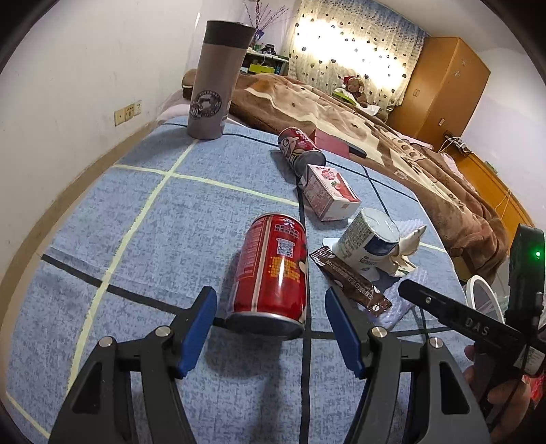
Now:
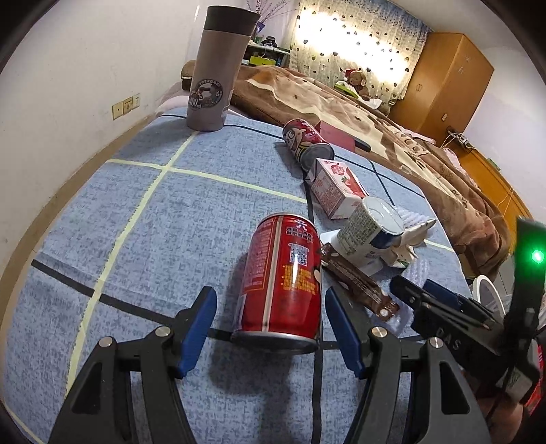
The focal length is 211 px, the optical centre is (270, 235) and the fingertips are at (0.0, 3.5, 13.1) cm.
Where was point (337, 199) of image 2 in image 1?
[327, 202]
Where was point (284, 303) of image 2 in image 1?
[271, 288]
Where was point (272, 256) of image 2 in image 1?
[262, 249]
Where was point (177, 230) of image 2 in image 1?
[179, 229]
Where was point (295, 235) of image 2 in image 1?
[282, 231]
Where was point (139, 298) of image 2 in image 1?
[143, 288]
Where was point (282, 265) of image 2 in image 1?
[270, 256]
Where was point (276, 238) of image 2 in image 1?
[266, 234]
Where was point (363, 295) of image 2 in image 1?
[357, 293]
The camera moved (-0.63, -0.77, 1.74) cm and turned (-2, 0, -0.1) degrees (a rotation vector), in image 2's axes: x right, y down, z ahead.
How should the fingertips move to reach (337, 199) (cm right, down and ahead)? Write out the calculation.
Same point in image 1: (327, 202)
Lens distortion: too large to triangulate
Depth ≈ 21.2 cm
Right of the camera ≈ 7.1 cm
Down from the camera ≈ -3.9 cm
From the fingertips = (right, down, depth) - fingertips = (7.1, -3.9, 21.2) - (0.0, 3.5, 13.1) = (7.1, -7.4, 8.1) cm
Between the fingers? no
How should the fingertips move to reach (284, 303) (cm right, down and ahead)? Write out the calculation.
Same point in image 1: (271, 288)
Lens distortion: small
Corrected for the turn = (271, 288) rotated by (2, 0, 0.1) degrees = (271, 280)
Parallax in y = 280 - 303 = -23 px
Pixels from centre = 280 - 235 = 45 px
Depth = (focal length · move down - pixels from centre · move ahead) / parallax = (211 · (-0.77) - 45 · 1.74) / (-23) = (-162.47 - 78.3) / (-23) = -240.77 / (-23) = 10.5 cm
Right of the camera ≈ 0.7 cm
Down from the camera ≈ 3.5 cm
From the fingertips = (right, down, depth) - fingertips = (0.7, 3.5, 10.5) - (0.0, 3.5, 13.1) = (0.7, 0.0, -2.6) cm
Between the fingers? maybe
